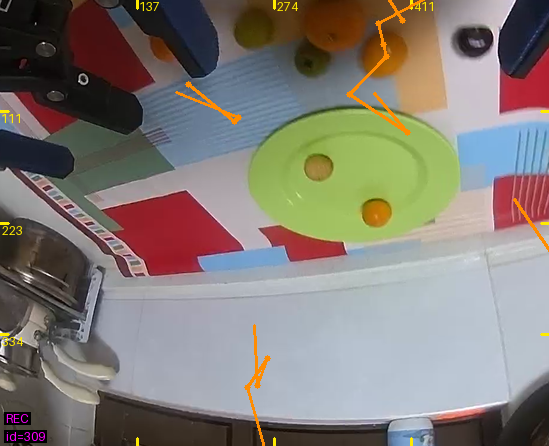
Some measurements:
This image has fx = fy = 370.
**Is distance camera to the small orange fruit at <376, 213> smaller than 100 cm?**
Yes

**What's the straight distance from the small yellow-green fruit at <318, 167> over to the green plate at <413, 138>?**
9.3 cm

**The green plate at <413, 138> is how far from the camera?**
30.2 cm

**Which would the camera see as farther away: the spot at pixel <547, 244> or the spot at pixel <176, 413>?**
The spot at pixel <176, 413>

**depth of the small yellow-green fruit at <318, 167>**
34.2 cm

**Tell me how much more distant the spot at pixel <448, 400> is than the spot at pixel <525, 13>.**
29.4 cm

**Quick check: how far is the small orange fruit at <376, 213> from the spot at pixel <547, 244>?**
24.5 cm

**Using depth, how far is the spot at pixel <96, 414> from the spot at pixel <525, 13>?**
89.0 cm

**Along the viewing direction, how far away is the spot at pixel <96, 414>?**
65.5 cm

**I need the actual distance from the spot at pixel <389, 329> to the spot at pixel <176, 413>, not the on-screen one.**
41.3 cm

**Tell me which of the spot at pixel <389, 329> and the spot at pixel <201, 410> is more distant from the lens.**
The spot at pixel <201, 410>

